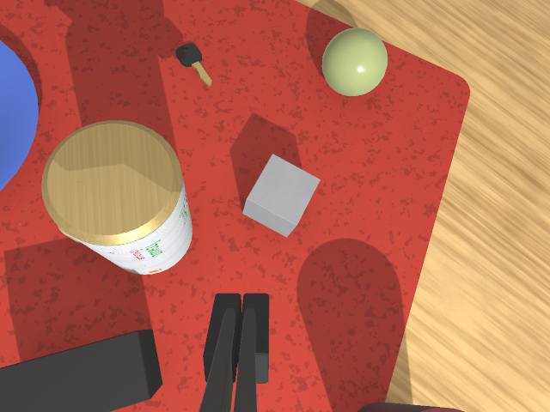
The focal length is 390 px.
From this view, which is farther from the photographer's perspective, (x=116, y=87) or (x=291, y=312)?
(x=116, y=87)

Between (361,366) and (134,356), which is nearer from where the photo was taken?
(134,356)

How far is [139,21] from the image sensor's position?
359 millimetres

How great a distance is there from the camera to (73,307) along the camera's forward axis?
28.3 cm

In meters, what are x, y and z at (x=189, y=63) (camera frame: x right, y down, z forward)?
(-0.076, -0.128, 0.351)

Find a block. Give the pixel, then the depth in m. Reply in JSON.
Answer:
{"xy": [85, 377], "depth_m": 0.218}

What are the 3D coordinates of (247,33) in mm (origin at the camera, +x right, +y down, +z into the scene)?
(-26, -165, 374)

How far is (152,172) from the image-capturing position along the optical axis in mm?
195

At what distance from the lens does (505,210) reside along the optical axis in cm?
36.1

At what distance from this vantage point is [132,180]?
19.2 cm

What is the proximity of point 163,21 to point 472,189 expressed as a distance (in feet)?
1.064

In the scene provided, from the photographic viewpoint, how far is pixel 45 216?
298 millimetres

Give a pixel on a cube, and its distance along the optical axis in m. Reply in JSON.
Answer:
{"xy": [280, 196], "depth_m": 0.287}

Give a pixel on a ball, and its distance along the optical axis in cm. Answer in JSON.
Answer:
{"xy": [354, 62], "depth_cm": 32.1}

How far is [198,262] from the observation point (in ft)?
1.002

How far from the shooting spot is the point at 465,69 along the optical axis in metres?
0.402

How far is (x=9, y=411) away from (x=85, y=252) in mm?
114

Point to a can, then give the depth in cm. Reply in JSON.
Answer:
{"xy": [120, 195], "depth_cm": 18.9}

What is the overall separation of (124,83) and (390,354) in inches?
12.40

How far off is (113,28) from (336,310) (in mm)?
313

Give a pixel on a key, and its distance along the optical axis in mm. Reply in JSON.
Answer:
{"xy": [192, 60], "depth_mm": 352}

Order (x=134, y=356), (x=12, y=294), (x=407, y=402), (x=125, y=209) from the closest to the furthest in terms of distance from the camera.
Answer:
1. (x=125, y=209)
2. (x=134, y=356)
3. (x=12, y=294)
4. (x=407, y=402)
